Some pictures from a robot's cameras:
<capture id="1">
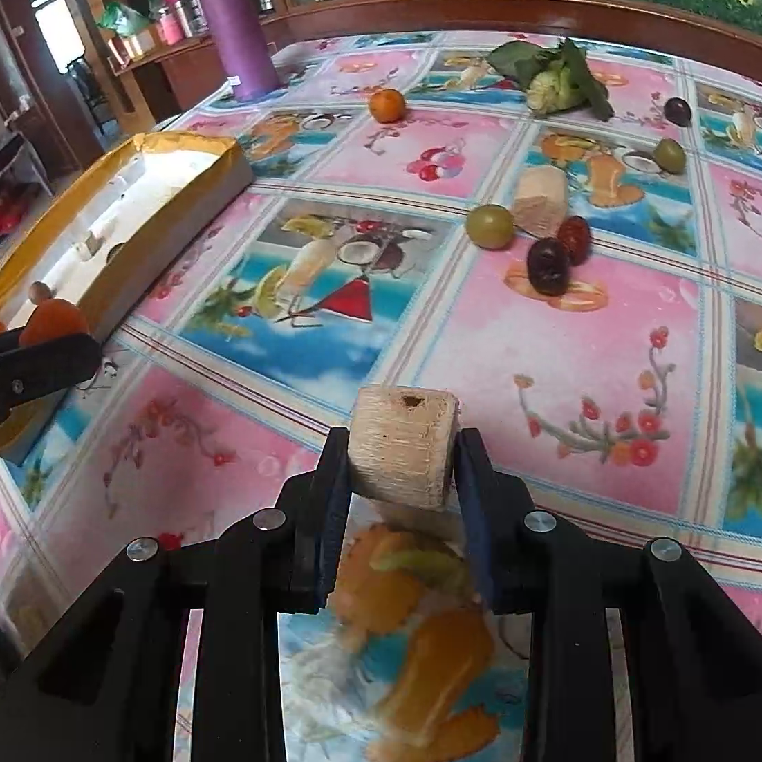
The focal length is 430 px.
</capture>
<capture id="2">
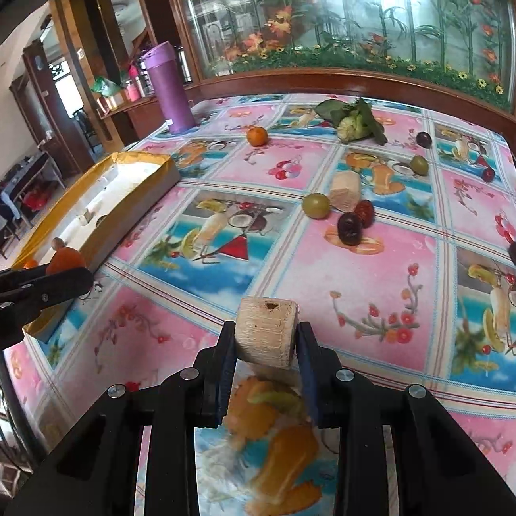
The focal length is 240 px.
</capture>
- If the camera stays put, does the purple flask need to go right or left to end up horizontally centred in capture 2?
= right
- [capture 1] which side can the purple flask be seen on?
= left
